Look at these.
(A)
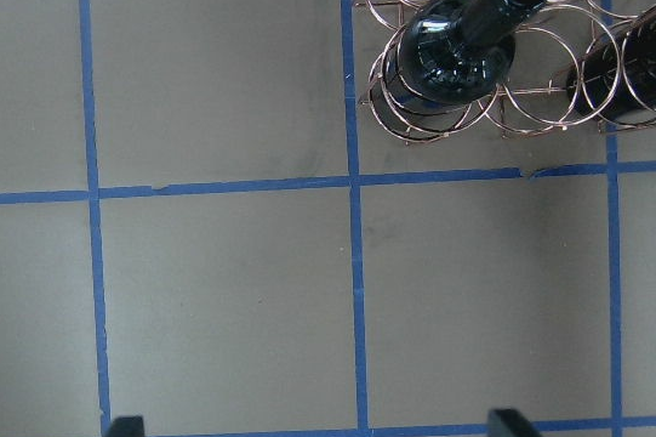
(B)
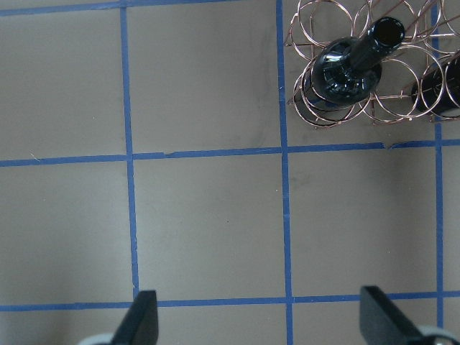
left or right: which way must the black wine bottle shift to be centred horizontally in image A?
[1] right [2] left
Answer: 2
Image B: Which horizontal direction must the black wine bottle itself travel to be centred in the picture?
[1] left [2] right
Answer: 1
